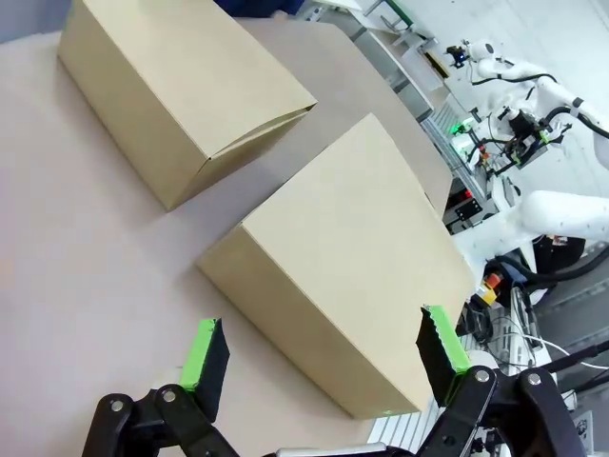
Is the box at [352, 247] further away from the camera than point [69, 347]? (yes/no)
yes
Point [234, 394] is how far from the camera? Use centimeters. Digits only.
27.5
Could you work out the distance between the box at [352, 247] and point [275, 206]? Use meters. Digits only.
0.084
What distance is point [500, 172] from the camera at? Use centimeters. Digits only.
236.6
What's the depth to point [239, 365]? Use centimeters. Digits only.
29.1
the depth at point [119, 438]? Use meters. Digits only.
0.072
